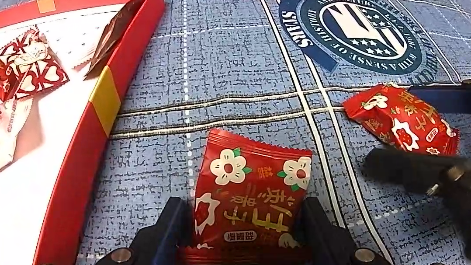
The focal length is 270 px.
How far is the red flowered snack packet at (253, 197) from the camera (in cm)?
12.2
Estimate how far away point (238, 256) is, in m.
0.105
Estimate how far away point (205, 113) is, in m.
0.154
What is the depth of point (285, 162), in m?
0.130
